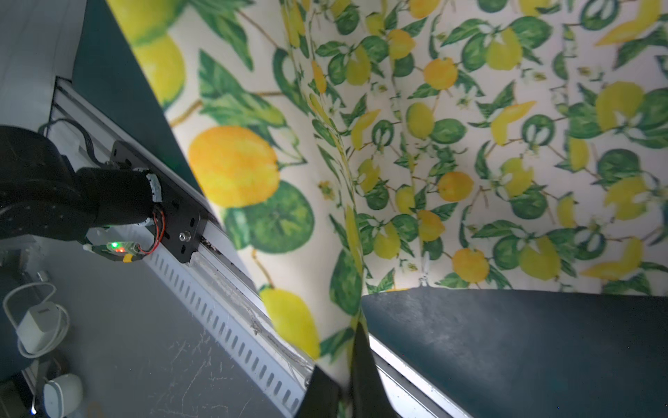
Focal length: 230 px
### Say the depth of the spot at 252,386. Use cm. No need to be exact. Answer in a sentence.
The range from the camera to the spot at 252,386 is 25 centimetres.

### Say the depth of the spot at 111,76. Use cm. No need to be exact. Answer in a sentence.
The range from the camera to the spot at 111,76 is 34 centimetres.

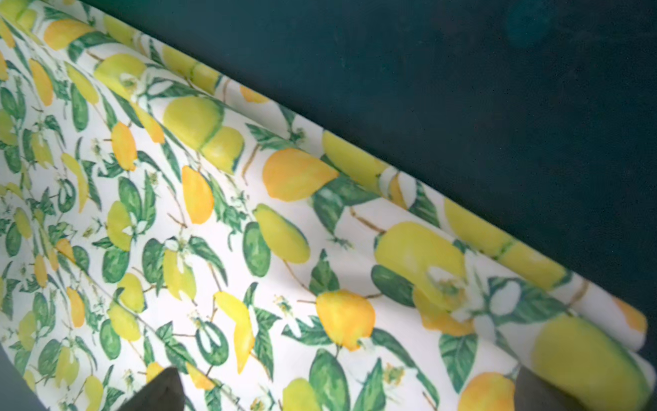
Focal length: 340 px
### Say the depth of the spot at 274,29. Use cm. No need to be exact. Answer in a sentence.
The range from the camera to the spot at 274,29 is 13 centimetres.

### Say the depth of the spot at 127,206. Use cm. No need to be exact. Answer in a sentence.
The range from the camera to the spot at 127,206 is 19 centimetres.

